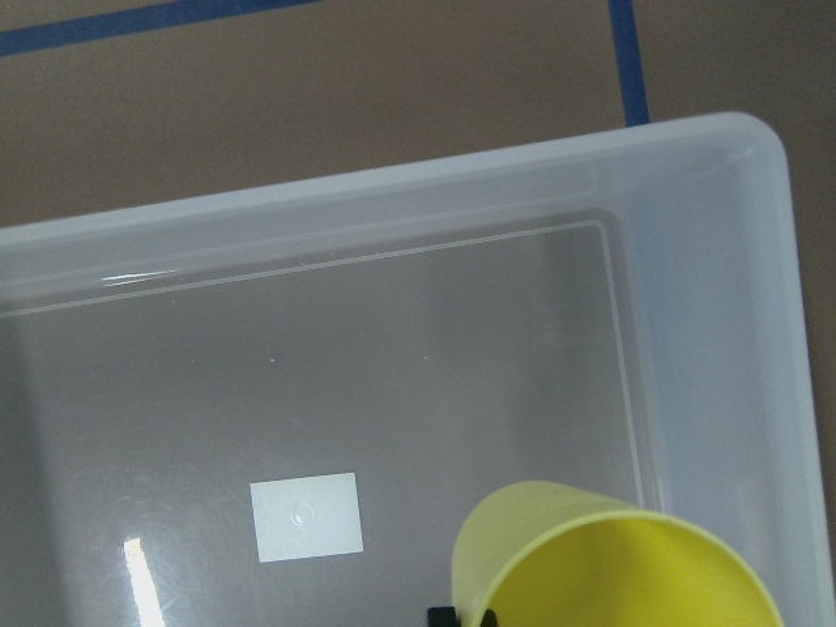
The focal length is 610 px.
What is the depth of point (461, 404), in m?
0.257
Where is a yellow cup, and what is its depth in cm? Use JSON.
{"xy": [538, 541], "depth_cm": 17.2}
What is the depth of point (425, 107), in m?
0.251
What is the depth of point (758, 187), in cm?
16.0
